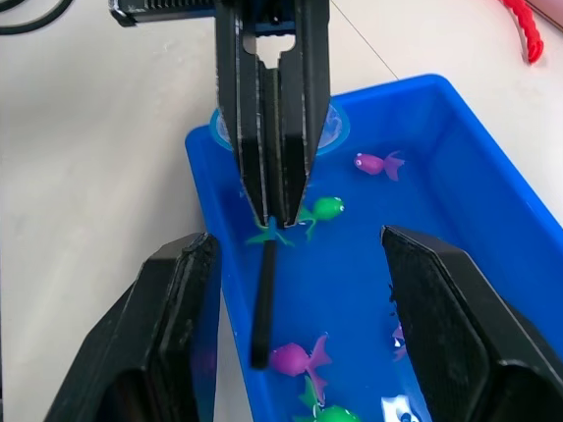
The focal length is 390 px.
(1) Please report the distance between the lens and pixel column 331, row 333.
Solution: About 0.238 metres
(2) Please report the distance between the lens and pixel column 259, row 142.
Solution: About 0.108 metres
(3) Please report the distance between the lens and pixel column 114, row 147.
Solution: About 0.344 metres
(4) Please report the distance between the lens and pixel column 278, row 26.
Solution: About 0.128 metres
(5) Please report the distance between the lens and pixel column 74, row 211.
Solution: About 0.313 metres
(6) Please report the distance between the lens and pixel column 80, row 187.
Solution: About 0.324 metres
